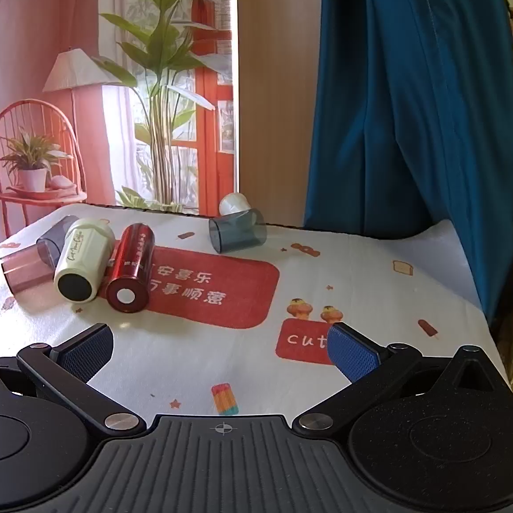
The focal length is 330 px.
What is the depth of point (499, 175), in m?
0.35
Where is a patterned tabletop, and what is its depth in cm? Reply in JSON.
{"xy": [257, 371], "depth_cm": 35.8}
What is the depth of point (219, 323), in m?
0.44
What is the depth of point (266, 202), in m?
0.84
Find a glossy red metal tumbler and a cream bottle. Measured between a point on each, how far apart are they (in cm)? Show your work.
Glossy red metal tumbler: at (130, 273), depth ≈ 44.2 cm
Cream bottle: at (82, 260), depth ≈ 45.1 cm
Difference in the image plane ≈ 7.9 cm
Depth difference = 45.1 − 44.2 = 0.9 cm
Total distance = √(difference in the image plane² + depth difference²) = √(7.9² + 0.9²) = 8.0 cm
